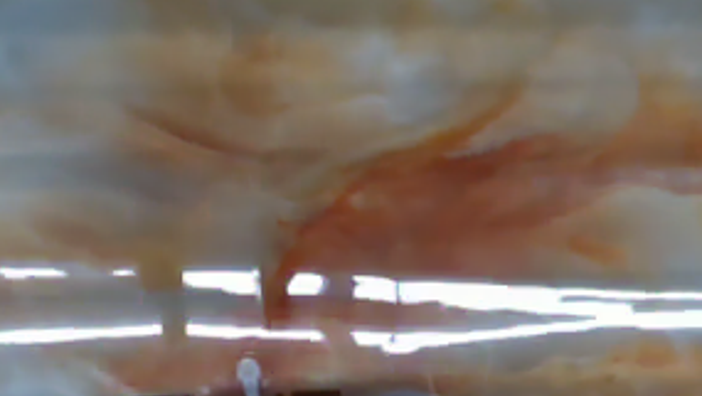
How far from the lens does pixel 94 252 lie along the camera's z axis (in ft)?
0.862

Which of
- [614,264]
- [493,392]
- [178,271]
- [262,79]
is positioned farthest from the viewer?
[493,392]

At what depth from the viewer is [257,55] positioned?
0.235m

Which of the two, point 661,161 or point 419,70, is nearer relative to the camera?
point 419,70

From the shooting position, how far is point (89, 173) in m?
0.248

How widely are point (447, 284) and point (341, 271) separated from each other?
28 millimetres

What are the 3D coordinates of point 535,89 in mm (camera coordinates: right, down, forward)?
(41, -24, 253)

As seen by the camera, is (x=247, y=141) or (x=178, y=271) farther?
(x=178, y=271)

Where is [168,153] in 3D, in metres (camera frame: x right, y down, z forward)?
(-0.041, -0.010, 0.248)

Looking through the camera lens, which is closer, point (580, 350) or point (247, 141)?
point (247, 141)

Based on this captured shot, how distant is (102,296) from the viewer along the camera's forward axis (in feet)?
0.892

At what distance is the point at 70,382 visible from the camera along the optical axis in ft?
0.948

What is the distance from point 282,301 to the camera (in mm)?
282

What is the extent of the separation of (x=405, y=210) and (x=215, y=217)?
0.046 meters

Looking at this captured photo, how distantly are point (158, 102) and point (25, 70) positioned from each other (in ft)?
0.096

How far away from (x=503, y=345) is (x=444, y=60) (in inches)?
3.70

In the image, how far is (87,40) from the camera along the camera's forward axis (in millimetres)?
226

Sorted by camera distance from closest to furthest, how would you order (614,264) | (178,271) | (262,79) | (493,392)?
(262,79) < (178,271) < (614,264) < (493,392)

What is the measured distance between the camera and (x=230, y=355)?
29.2 cm

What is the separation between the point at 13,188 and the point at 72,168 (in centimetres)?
1.5

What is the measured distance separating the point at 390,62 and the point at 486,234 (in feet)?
0.191

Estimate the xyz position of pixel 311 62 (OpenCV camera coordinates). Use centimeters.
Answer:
(-0.8, -2.9, 23.9)

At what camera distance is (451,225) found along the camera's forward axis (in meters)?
0.275
